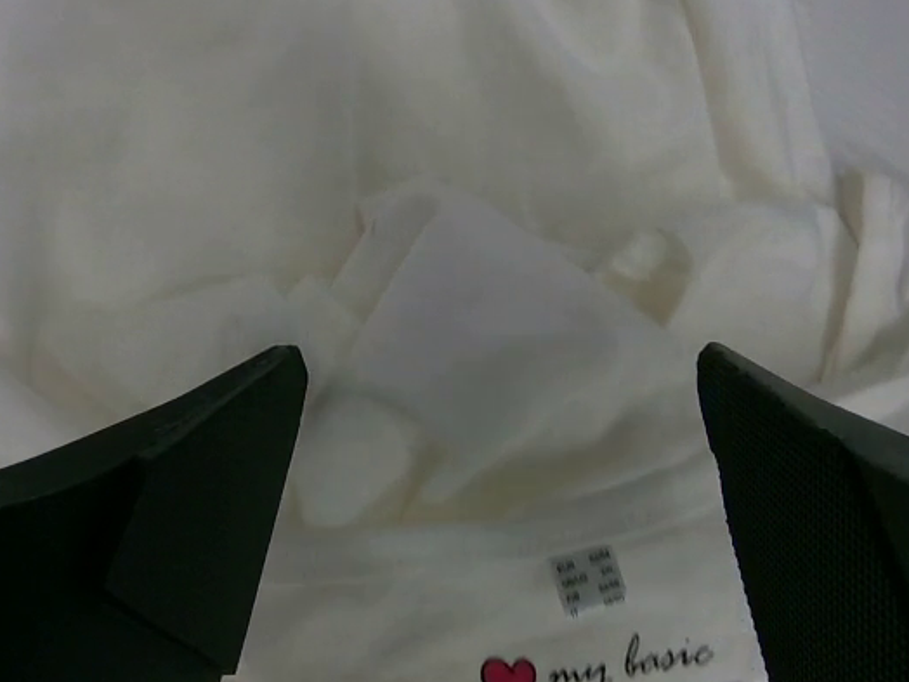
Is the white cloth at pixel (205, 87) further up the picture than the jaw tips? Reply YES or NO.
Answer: YES.
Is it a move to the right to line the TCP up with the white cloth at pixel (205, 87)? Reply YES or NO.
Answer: NO.
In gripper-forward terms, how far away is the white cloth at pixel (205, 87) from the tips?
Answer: About 2.1 inches, forward only.
